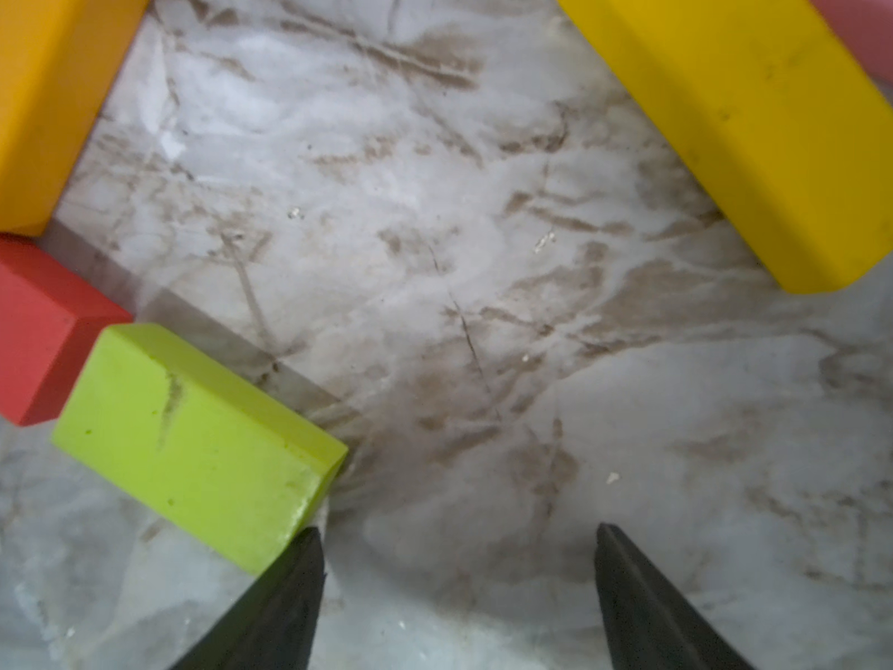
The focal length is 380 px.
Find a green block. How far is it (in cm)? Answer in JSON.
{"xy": [165, 422], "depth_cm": 8.2}
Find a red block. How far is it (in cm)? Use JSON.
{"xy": [20, 317], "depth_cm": 8.6}
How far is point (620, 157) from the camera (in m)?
0.093
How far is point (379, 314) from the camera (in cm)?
9.7
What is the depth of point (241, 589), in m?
0.102
